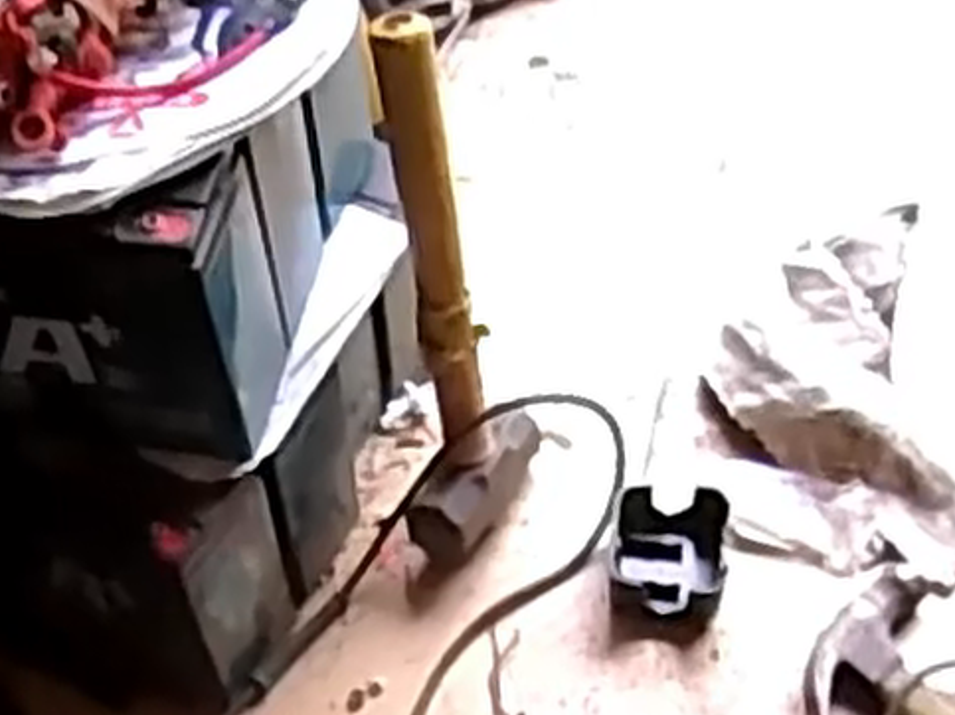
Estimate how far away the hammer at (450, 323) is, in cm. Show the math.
Opposite edges: (409, 10), (457, 569)
True span parallel to the image plane ≈ 32.1 cm
Span in pixels = √((457 - 409)² + (569 - 10)²) = 561 px
Focal length ≈ 1510 px
Depth = focal length · true span / span in pixels = 1510 · 32.1 / 561 = 86.4 cm
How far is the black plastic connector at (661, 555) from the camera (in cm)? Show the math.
Opposite edges: (651, 487), (651, 620)
True span parallel to the image plane ≈ 8.4 cm
Span in pixels = 620 - 487 = 133 px
Depth = focal length · true span / span in pixels = 1510 · 8.4 / 133 = 95.4 cm
